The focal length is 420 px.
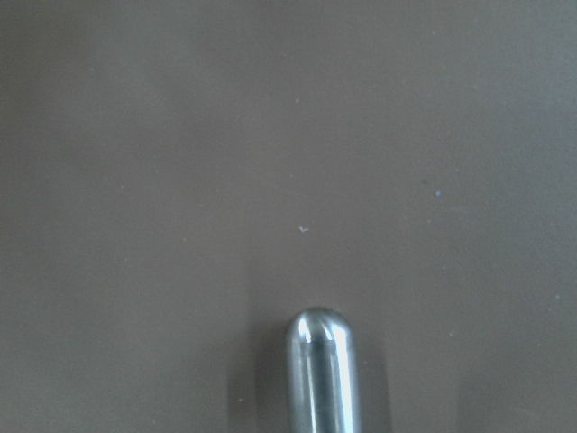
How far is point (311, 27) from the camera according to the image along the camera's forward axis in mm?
160

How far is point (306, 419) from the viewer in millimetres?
138

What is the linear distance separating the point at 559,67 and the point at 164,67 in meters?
0.149

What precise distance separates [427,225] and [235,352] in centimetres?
8.6

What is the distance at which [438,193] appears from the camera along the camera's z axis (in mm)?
156

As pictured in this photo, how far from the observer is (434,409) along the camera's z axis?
6.07 inches

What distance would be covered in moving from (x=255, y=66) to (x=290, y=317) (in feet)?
0.316

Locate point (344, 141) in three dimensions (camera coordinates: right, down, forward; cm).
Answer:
(2.1, -2.9, 15.8)

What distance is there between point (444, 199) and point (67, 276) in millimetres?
147

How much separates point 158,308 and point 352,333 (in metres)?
0.074

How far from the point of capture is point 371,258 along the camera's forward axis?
156 millimetres

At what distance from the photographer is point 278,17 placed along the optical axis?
0.160 m

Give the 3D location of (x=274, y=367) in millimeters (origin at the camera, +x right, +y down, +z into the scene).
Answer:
(-5, 56, 157)

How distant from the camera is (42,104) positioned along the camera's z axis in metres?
0.164

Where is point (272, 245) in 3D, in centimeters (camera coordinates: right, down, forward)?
(-0.6, 1.0, 15.8)

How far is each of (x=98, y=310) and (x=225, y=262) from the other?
53mm

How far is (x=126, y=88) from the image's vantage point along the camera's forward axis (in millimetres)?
162

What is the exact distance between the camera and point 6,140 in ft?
0.539
